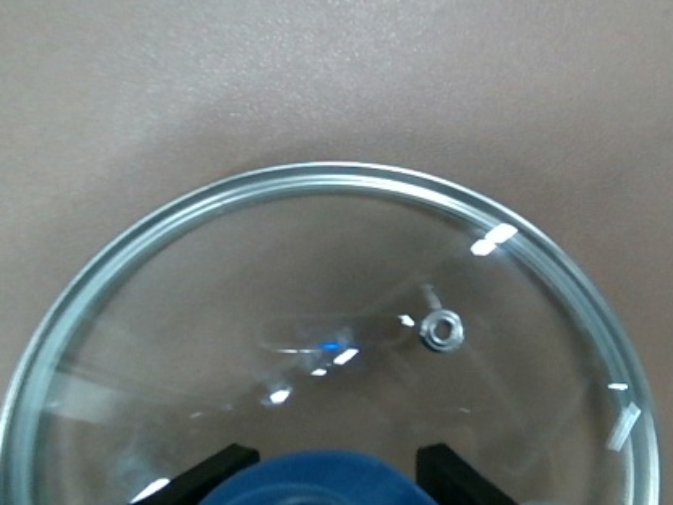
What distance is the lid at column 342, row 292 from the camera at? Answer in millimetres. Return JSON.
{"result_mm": 172}
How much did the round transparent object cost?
I can't tell its price from the photo.
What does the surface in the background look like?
It is a plain, brownish-beige surface with a slight sheen.
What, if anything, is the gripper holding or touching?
The black gripper fingers are on either side of a blue knob, but it's not clear whether they are touching it.
